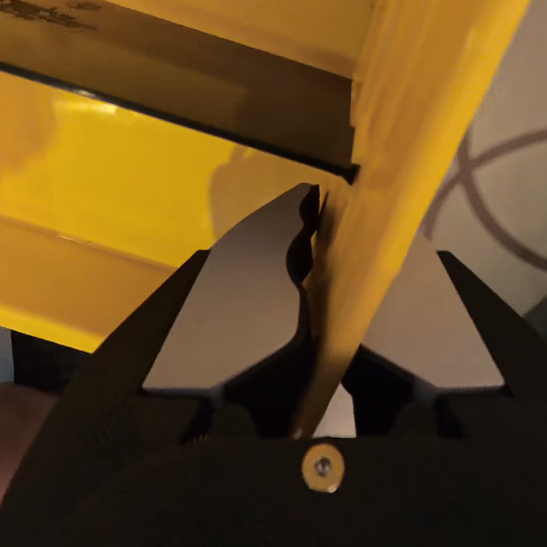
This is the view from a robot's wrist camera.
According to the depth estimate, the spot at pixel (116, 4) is 0.132 m from the camera.
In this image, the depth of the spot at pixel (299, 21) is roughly 0.117 m.
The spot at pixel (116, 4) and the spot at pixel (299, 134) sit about 0.103 m from each other.
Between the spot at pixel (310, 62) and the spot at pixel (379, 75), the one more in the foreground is the spot at pixel (379, 75).
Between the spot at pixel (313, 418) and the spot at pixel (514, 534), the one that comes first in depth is the spot at pixel (514, 534).
